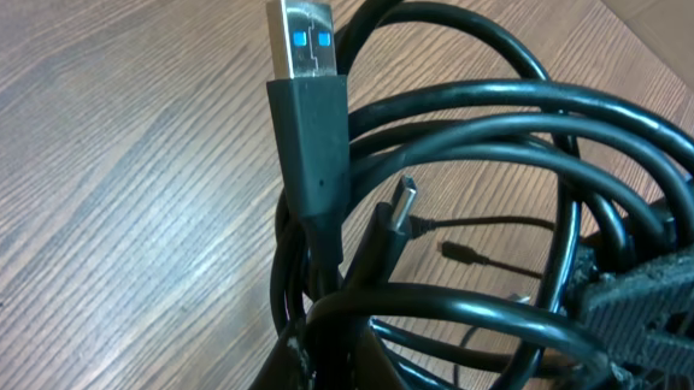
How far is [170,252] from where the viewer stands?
1.094ft

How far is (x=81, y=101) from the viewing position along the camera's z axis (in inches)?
13.43

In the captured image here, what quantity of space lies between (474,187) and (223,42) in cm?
31.6

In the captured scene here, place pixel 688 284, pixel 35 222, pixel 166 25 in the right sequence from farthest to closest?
1. pixel 166 25
2. pixel 35 222
3. pixel 688 284

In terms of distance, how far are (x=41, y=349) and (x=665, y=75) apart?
875mm

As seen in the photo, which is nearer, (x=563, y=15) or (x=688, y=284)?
(x=688, y=284)

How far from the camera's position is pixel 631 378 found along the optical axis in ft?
0.309

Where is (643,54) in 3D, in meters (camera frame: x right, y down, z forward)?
(0.472, -0.223, 0.629)

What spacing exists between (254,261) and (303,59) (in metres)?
0.300

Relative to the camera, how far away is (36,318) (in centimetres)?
29.0

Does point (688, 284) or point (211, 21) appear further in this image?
point (211, 21)

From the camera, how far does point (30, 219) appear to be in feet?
1.004

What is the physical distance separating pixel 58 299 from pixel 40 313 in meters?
0.015

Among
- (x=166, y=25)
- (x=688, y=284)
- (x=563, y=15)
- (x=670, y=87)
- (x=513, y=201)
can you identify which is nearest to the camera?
(x=688, y=284)

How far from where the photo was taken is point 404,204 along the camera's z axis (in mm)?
86

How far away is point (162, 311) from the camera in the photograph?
1.048 ft

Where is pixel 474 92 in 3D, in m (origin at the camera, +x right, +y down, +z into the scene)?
(0.027, -0.022, 0.085)

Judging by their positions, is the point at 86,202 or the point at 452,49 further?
the point at 452,49

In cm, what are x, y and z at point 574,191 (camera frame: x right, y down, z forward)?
(4.9, -0.1, 8.6)

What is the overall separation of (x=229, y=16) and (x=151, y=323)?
0.312 m

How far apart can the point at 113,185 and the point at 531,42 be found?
21.68 inches

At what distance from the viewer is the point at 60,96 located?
0.337m

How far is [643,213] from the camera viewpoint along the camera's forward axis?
0.081m
